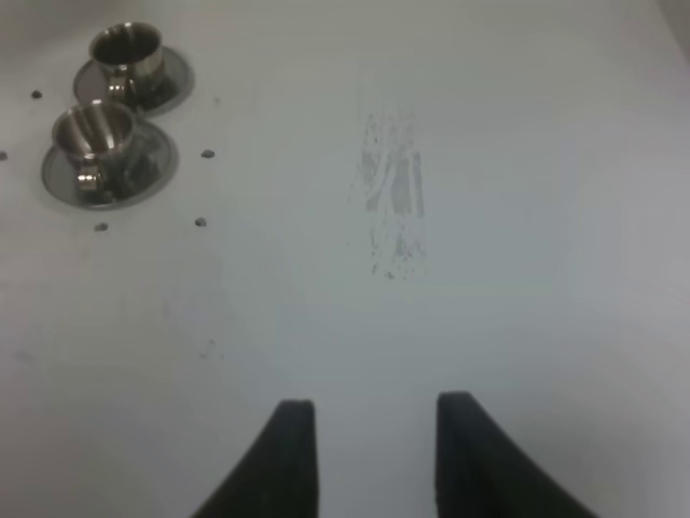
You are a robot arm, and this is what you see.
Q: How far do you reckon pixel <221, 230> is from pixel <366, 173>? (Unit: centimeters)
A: About 11.2cm apart.
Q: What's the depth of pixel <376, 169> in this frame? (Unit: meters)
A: Roughly 0.473m.
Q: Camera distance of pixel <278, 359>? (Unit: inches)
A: 15.0in, roughly.
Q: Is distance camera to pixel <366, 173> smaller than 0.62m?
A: yes
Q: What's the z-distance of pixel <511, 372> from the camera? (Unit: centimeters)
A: Maybe 37.3cm.
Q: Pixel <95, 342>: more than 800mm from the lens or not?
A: no
